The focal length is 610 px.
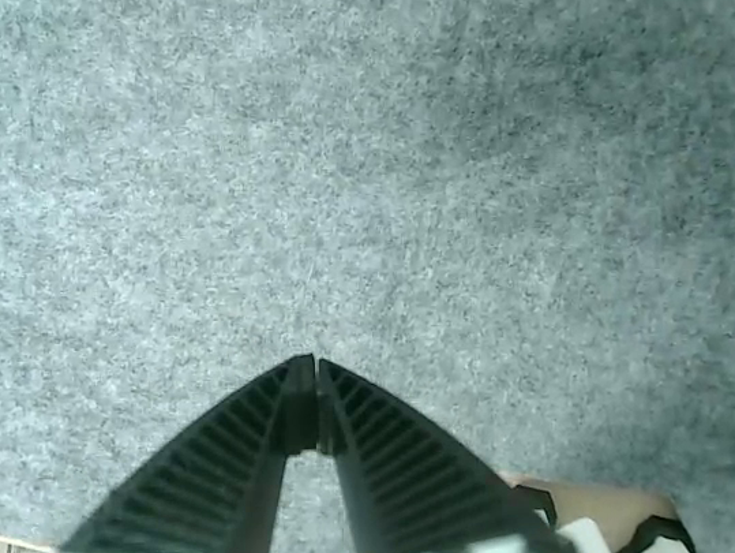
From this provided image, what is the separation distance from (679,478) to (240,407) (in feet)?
0.654

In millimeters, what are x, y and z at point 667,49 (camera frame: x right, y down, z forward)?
(96, -72, 199)

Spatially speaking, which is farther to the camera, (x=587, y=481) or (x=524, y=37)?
(x=587, y=481)

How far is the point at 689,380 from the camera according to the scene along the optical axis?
0.231m

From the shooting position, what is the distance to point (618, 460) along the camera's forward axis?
0.784ft

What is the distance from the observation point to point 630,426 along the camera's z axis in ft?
0.772

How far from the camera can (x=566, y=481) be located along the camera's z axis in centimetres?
24.1

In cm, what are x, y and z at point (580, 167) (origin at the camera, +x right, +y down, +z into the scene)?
(7.2, -3.7, 21.0)

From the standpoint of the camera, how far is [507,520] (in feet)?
0.277

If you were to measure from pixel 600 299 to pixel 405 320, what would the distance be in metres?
0.070

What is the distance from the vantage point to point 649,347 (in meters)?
0.227

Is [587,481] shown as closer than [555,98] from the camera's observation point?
No

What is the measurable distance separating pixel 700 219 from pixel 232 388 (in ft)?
0.591

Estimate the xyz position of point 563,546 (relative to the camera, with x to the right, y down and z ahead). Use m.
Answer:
(0.025, 0.034, 0.079)

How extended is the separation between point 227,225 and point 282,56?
0.062 m

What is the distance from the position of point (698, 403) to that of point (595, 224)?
8.1cm

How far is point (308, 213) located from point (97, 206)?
3.05 inches

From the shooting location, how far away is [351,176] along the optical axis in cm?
21.4

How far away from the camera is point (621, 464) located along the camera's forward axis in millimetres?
239

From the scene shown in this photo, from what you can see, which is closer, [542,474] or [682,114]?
[682,114]

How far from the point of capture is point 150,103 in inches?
8.29
